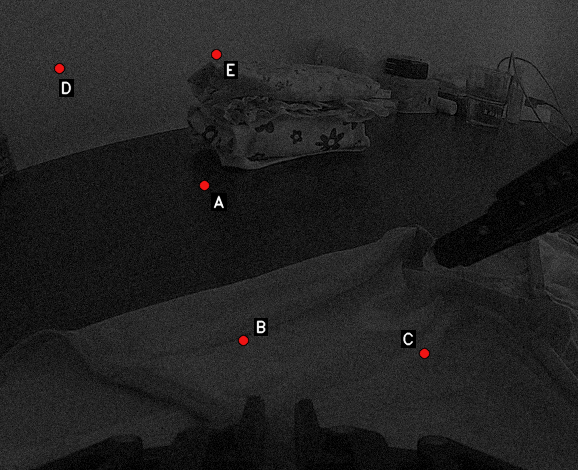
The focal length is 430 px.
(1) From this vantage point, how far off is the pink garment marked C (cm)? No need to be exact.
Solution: From where the picture was taken, the pink garment marked C is about 19 centimetres away.
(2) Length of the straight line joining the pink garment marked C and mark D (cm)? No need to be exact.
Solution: The pink garment marked C and mark D are 54 centimetres apart.
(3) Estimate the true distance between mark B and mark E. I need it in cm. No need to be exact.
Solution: The 3D distance between mark B and mark E comes to 51 centimetres.
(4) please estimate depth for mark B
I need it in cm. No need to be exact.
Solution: The distance between the lens and mark B is 20 centimetres.
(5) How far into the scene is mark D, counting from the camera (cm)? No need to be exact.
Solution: In camera coordinates, mark D has a depth of 48 centimetres.
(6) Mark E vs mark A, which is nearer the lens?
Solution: Looking at mark E and mark A, what sits nearer the lens is mark A.
